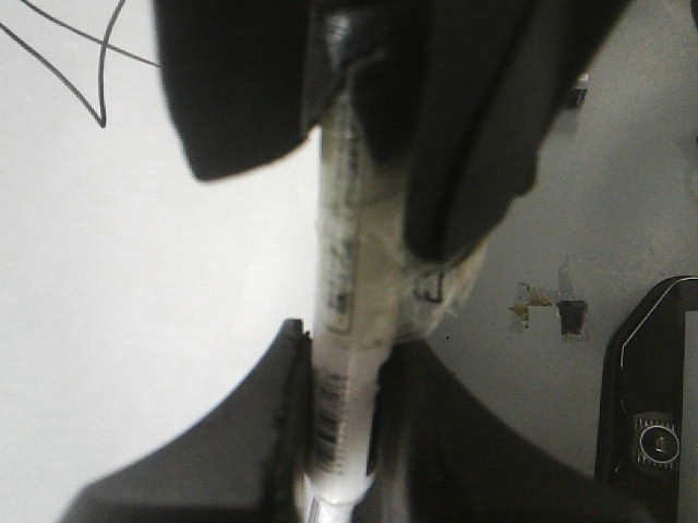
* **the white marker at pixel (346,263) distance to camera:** 7.9 cm
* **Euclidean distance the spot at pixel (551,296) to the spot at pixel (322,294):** 104.0 cm
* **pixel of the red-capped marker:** not in view
